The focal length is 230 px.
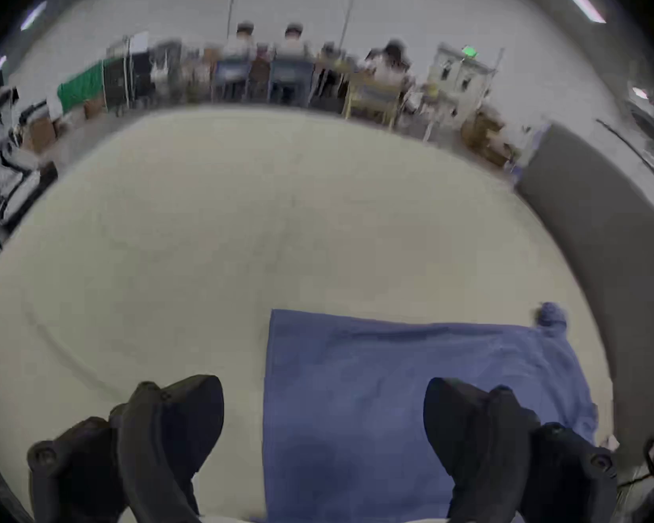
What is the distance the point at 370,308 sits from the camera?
0.274 meters

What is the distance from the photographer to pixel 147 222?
0.948ft

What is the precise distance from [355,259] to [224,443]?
27.9cm

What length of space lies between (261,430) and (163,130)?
34.29 inches

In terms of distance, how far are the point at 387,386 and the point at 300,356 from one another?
0.328 ft

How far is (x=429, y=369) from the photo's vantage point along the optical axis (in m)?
0.232

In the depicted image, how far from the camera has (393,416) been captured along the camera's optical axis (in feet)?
0.624

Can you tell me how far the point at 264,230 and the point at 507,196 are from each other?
106.6 cm

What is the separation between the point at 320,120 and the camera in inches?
30.06

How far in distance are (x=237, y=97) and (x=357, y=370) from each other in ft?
13.072

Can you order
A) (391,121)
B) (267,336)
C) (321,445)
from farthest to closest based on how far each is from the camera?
(391,121)
(267,336)
(321,445)

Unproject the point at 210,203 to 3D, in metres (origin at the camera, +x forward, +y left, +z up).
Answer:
(0.342, 0.196, 0.100)

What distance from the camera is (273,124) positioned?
0.656m

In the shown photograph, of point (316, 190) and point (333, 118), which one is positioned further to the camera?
point (333, 118)

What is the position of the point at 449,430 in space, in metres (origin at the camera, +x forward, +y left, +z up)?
(0.064, -0.050, -0.067)

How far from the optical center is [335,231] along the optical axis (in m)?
0.354

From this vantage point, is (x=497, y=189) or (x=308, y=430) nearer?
(x=308, y=430)

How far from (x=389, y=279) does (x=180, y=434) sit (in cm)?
29.8

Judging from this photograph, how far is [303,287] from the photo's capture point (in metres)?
0.275

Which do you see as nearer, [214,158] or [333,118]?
[214,158]

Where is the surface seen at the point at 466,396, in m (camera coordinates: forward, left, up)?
(0.066, -0.055, -0.051)

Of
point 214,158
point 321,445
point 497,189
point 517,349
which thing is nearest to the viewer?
point 321,445

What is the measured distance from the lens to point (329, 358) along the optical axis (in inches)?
8.71
